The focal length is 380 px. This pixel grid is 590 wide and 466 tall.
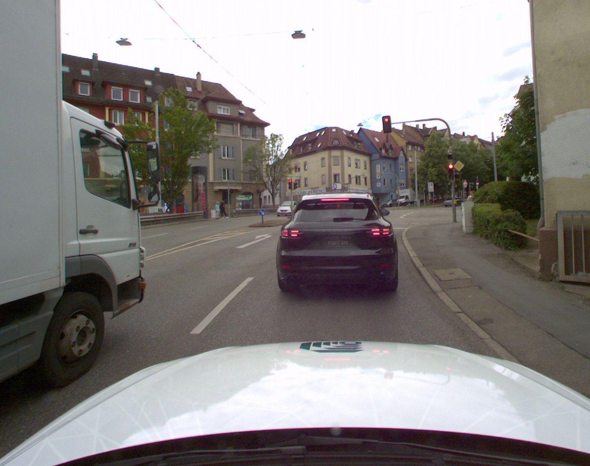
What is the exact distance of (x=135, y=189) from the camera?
13.3 feet

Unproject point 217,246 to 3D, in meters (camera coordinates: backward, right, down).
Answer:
(-12.80, -2.50, 0.40)

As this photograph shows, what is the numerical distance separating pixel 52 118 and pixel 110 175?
0.94m

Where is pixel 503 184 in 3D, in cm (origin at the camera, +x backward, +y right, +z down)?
(-1492, 868, -197)

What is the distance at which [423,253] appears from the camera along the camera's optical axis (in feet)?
30.1

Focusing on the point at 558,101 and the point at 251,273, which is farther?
the point at 251,273

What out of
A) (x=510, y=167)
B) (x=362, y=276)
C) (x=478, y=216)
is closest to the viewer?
(x=362, y=276)

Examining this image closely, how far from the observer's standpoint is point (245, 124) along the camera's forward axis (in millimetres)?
56657

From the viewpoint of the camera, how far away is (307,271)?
5704 mm

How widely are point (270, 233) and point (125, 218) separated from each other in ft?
41.9

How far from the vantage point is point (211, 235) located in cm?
1678

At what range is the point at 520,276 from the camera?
624 centimetres

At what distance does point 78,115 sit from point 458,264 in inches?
268

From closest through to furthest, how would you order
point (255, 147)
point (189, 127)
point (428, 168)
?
point (189, 127) → point (255, 147) → point (428, 168)

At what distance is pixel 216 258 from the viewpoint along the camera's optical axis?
402 inches

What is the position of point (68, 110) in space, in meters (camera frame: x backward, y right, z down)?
(-3.55, -2.06, -1.11)

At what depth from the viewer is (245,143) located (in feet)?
186

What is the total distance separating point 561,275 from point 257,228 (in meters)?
15.6

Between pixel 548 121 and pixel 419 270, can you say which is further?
pixel 419 270

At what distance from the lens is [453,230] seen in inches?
546

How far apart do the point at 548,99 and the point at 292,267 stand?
16.5ft

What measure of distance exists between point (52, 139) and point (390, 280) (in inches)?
175

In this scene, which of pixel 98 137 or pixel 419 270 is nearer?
pixel 98 137
